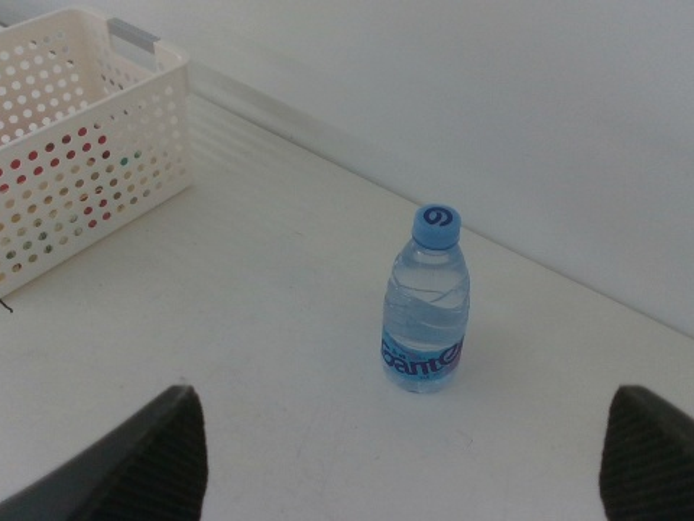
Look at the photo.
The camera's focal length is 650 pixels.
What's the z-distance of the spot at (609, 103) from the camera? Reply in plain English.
0.502 m or so.

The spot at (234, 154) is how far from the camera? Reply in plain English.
Approximately 0.741 m.

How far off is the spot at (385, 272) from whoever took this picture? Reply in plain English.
The spot at (385, 272) sits about 0.619 m away.

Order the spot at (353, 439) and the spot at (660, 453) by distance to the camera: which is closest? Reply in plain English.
Looks like the spot at (660, 453).

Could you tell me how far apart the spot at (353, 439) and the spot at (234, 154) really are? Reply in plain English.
Straight line: 0.376 m.

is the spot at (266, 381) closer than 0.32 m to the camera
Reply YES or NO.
NO

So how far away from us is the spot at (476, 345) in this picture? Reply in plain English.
The camera is 0.574 m from the spot at (476, 345).

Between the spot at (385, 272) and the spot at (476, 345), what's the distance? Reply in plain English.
0.110 m

